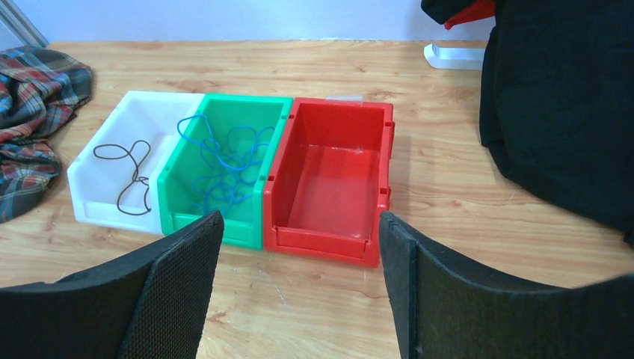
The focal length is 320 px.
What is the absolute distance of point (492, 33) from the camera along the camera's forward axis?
18.50 inches

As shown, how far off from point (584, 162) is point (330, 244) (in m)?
0.264

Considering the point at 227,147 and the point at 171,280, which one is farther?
the point at 227,147

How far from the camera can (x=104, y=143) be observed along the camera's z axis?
15.89 inches

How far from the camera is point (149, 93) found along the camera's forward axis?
1.441ft

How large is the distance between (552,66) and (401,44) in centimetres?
29.5

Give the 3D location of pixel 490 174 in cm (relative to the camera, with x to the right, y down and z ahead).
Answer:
(21.7, -0.4, 39.3)

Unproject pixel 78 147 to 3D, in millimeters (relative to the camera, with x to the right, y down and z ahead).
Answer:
(-377, -48, 508)

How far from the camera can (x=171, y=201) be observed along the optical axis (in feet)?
1.164

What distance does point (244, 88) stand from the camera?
54.5 cm

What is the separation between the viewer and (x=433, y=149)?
0.426 m

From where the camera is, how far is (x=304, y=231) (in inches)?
12.94

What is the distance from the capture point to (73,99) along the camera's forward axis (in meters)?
0.556

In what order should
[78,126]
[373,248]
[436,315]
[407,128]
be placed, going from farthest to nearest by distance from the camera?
[78,126], [407,128], [373,248], [436,315]

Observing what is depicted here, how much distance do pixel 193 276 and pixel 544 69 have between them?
37.1 centimetres

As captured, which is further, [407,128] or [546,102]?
[407,128]

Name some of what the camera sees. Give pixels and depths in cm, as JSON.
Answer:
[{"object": "red bin", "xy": [337, 225], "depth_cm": 37.5}, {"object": "green bin", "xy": [175, 175], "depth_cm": 35.9}, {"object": "white bin", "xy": [87, 175], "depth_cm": 38.3}]

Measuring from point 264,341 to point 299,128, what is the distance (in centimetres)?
23.8
